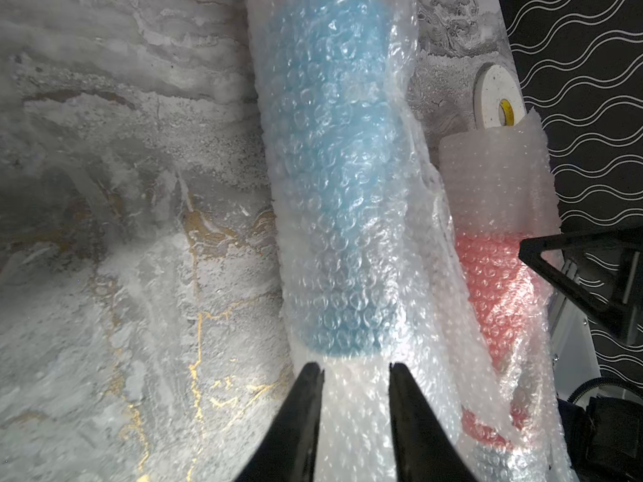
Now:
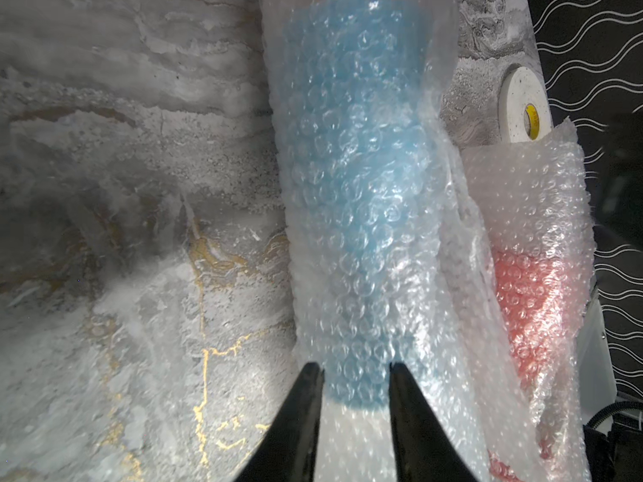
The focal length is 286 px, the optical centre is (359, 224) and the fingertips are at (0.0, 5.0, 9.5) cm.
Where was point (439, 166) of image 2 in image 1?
[405, 139]
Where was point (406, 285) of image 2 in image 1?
[376, 239]
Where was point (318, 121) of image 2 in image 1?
[297, 98]
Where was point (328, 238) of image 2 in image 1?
[307, 201]
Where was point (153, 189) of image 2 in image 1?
[151, 165]
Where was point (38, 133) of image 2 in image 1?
[49, 112]
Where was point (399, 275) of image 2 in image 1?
[370, 230]
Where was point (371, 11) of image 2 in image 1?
[340, 3]
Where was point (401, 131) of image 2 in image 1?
[369, 106]
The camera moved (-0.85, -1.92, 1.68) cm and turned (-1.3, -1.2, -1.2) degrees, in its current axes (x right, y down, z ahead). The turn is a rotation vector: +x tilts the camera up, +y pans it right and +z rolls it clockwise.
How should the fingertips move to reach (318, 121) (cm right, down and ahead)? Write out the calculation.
Same point in image 1: (297, 98)
Lens distortion: small, but non-square pixels can throw off triangulation
Depth by eye ≈ 12.4 cm
Right of the camera ≈ -1.8 cm
Down from the camera ≈ -4.2 cm
From the fingertips = (right, down, depth) − fingertips = (-1.8, -4.2, 12.4) − (0.0, 5.0, 9.5) = (-1.8, -9.2, 2.9) cm
Between the fingers? no
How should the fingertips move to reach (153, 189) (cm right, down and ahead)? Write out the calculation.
Same point in image 1: (151, 165)
Lens distortion: small
With the camera's turn undone = (151, 165) rotated by (1.3, 1.2, 1.2) degrees = (160, 155)
Shift in y = 155 − 189 = -34 px
Pixels from centre = 155 − 224 = -69 px
Depth = (focal length × move down − pixels from centre × move ahead) ÷ shift = (286 × (-1.92) − (-69) × 1.68) ÷ (-34) = (-549.12 − (-115.92)) ÷ (-34) = -433.2 ÷ (-34) = 12.7 cm
Right of the camera ≈ -9.1 cm
Down from the camera ≈ -1.4 cm
From the fingertips = (right, down, depth) − fingertips = (-9.1, -1.4, 12.7) − (0.0, 5.0, 9.5) = (-9.1, -6.4, 3.2) cm
Between the fingers? no
